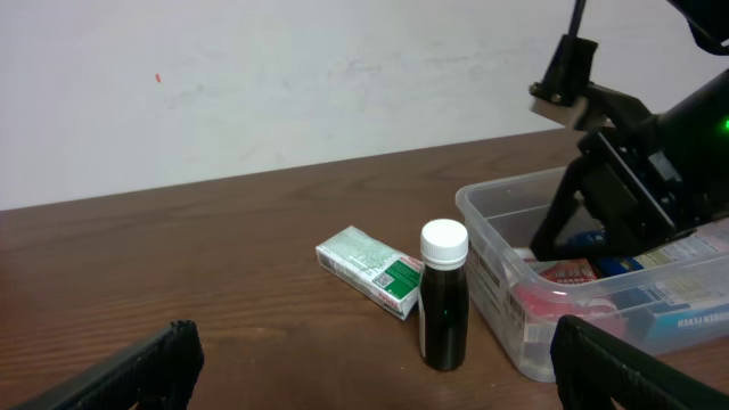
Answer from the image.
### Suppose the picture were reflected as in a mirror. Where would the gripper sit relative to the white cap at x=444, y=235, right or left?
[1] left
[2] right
[2] right

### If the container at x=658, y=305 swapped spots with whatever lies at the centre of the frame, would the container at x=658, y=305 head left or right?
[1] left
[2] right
[1] left

